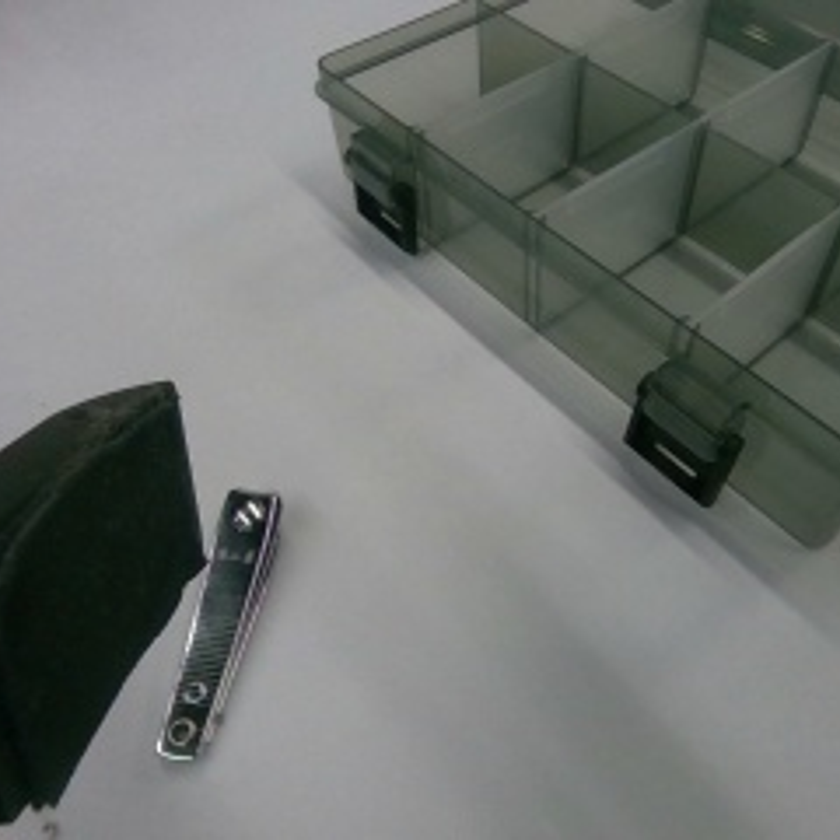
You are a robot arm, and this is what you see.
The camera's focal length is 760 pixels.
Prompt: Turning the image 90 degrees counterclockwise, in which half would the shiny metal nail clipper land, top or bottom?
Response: Bottom.

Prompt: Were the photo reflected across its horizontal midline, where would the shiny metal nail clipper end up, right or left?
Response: Left.

